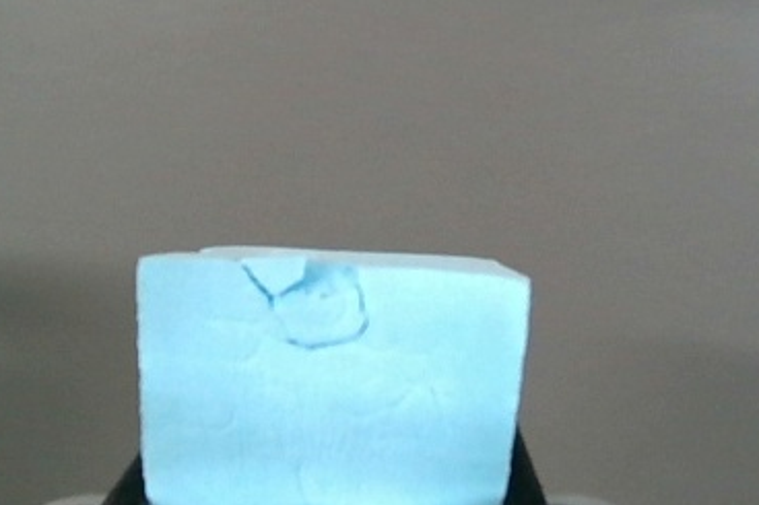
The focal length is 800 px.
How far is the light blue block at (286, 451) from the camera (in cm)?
11.9
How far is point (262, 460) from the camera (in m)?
0.115
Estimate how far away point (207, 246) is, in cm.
51.6
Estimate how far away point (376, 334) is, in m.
0.111
